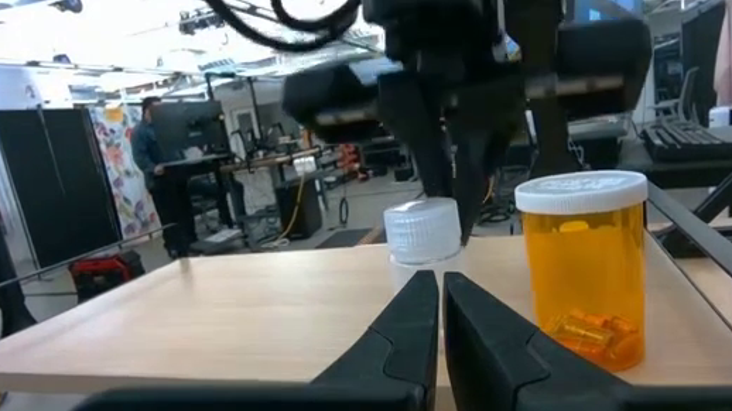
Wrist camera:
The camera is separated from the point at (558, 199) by 15.2 cm.
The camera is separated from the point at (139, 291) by 36.1 cm.
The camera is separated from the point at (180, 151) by 390.9 cm.
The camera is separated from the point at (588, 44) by 20.3 cm.
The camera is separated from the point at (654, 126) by 122.5 cm.
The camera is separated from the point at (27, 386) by 24.6 cm.
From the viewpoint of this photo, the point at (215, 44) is 466.4 cm away.
